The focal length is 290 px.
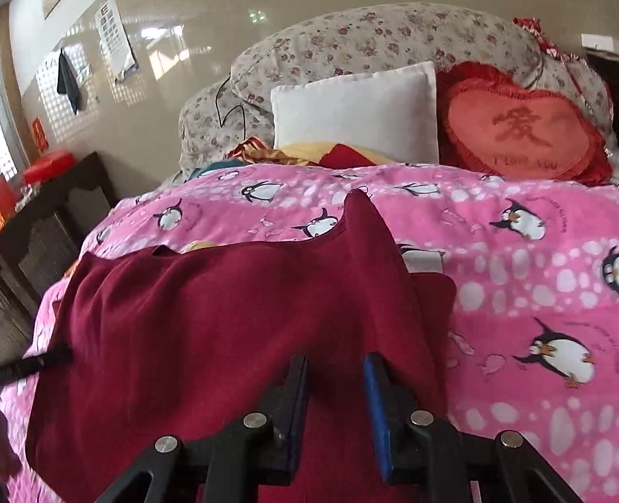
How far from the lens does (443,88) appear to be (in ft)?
1.876

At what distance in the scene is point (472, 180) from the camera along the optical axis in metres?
0.309

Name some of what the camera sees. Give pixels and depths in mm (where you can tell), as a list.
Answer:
- floral pillow (376, 41): 595 mm
- dark side table (57, 207)
- red heart cushion (520, 132): 451 mm
- white pillow (357, 112): 573 mm
- garment (214, 322): 156 mm

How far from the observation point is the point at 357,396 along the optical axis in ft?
0.355

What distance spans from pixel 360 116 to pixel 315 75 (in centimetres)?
22.7

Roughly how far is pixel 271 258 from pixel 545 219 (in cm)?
23.0

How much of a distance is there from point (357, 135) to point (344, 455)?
22.84 inches

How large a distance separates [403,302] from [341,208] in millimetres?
184

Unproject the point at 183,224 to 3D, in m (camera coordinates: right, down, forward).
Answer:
(-0.147, -0.034, 0.323)

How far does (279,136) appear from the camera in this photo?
0.688 meters

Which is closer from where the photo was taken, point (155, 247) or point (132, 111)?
point (155, 247)

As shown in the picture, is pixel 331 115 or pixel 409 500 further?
pixel 331 115

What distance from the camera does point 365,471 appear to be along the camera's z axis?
0.086 metres

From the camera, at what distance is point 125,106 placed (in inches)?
46.40

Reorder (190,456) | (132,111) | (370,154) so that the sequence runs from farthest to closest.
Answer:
(132,111) > (370,154) > (190,456)

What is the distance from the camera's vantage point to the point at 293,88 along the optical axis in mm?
680

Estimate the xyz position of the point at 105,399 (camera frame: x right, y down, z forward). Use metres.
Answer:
(-0.126, 0.083, 0.130)

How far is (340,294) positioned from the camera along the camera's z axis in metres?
0.152
